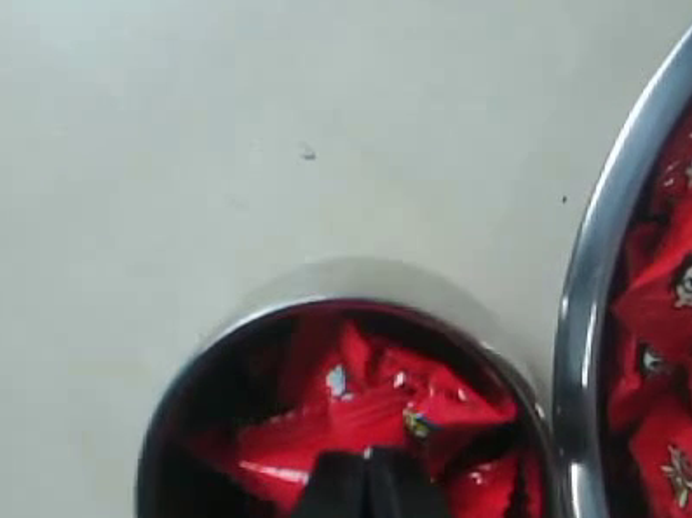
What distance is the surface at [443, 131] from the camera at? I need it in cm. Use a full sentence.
The z-distance from the camera to the surface at [443, 131] is 21.0 cm.
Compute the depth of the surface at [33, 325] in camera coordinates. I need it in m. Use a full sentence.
The distance between the lens and the surface at [33, 325] is 0.220 m.
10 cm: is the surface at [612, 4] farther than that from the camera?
Yes.
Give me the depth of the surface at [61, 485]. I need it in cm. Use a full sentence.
From the lens, the surface at [61, 485] is about 22.1 cm away.
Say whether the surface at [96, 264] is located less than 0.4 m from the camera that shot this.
Yes.
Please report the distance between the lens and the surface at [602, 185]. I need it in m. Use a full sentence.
The range from the camera to the surface at [602, 185] is 0.172 m.
